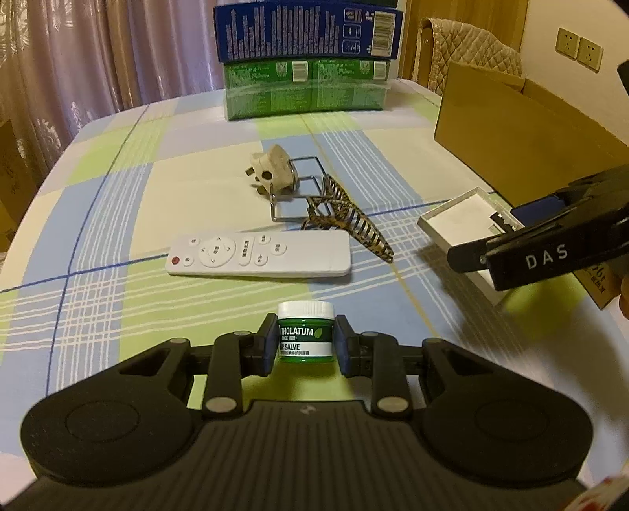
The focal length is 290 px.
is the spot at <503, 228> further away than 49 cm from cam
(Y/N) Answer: N
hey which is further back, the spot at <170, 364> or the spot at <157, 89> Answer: The spot at <157, 89>
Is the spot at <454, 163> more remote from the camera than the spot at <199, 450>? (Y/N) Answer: Y
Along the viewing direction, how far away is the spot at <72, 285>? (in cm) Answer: 20.2 cm
